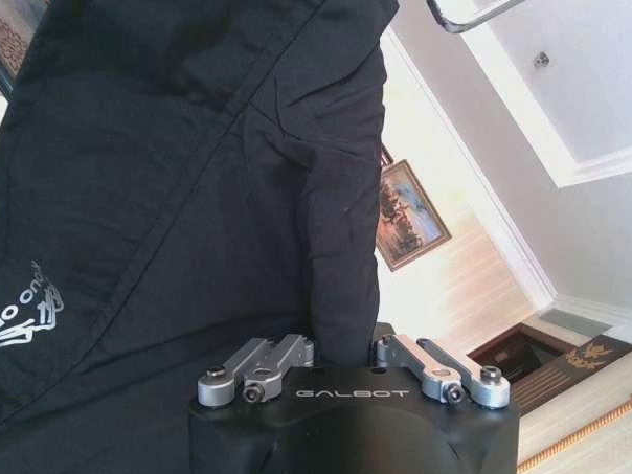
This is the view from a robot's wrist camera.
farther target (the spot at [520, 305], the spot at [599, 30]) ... The spot at [520, 305].
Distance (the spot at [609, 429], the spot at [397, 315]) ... 1.8 m.
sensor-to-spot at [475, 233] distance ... 3.6 m.
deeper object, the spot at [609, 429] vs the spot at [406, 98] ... The spot at [406, 98].
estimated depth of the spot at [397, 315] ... 3.7 m.
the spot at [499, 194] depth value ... 3.5 m.
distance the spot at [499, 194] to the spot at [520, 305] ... 1.0 m.
